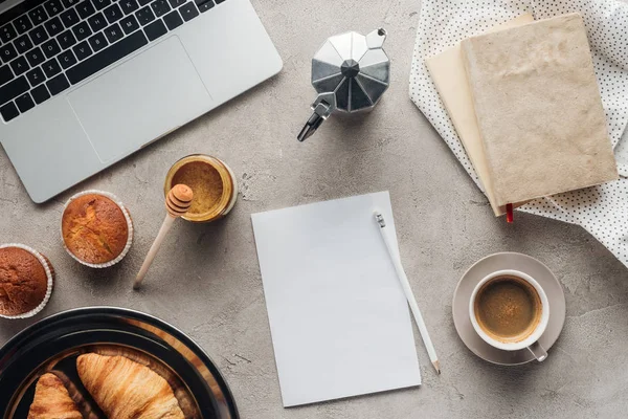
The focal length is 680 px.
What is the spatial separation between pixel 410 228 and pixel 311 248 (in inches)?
5.7

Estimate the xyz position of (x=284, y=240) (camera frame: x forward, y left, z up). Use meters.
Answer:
(0.96, 0.04, -0.04)

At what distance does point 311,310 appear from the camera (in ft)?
3.15

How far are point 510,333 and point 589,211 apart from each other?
20 centimetres

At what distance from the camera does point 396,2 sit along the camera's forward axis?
965mm

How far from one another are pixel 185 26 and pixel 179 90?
0.28 ft

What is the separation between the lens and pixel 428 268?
97 cm

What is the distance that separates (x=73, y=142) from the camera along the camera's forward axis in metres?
0.93

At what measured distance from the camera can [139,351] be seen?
2.84ft

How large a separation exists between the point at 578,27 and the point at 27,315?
837 millimetres

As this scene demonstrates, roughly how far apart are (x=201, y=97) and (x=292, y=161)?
155mm

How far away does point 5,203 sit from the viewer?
3.17ft

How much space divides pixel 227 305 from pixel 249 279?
0.05 metres

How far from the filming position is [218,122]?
0.96 meters

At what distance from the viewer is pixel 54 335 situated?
0.84 metres

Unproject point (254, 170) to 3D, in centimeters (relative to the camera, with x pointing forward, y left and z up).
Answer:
(97, 8, 6)

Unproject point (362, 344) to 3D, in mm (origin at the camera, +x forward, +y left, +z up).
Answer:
(958, -69, -190)

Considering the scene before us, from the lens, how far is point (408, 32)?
38.0 inches
